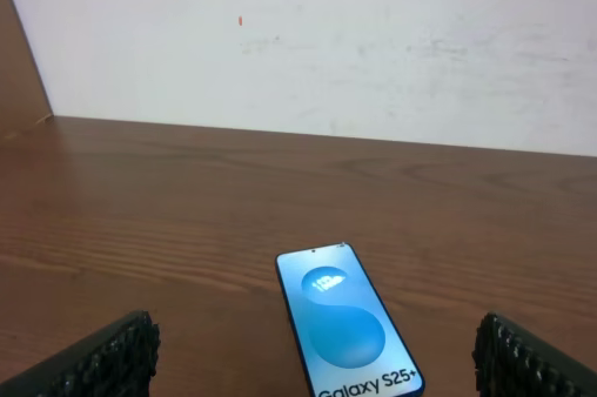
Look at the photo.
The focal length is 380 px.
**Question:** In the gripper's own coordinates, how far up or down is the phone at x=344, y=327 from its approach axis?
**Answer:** down 14.2 cm

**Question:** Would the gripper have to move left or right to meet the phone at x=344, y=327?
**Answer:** right

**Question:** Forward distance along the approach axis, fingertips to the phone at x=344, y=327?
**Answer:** 14.5 cm

